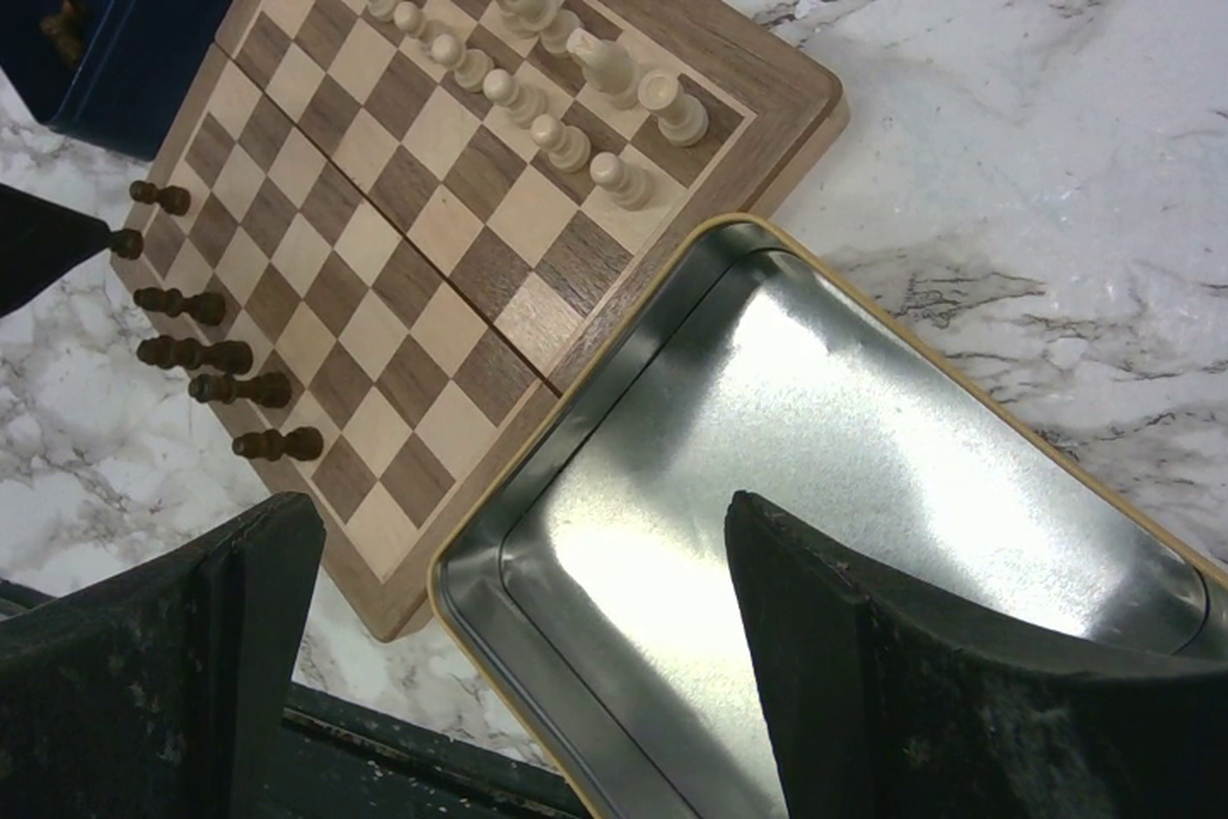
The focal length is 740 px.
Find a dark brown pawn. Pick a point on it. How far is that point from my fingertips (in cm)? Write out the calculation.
Where the fingertips would meet: pixel (518, 508), depth ≈ 14.9 cm
Dark brown pawn: pixel (266, 444), depth ≈ 32.5 cm
Ahead = object depth − fingertip depth = 32.5 − 14.9 = 17.6 cm
Right of the fingertips ≈ -11.7 cm
Down from the fingertips ≈ -0.6 cm
Total distance = √(ahead² + right² + down²) = √(17.6² + (-11.7)² + (-0.6)²) = 21.1 cm
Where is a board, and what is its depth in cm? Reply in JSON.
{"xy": [427, 268], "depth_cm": 31.7}
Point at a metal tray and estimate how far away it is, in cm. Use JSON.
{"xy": [764, 391], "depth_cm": 27.0}
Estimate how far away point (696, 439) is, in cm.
28.3
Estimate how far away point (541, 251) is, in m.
0.291
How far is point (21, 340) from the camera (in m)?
0.524
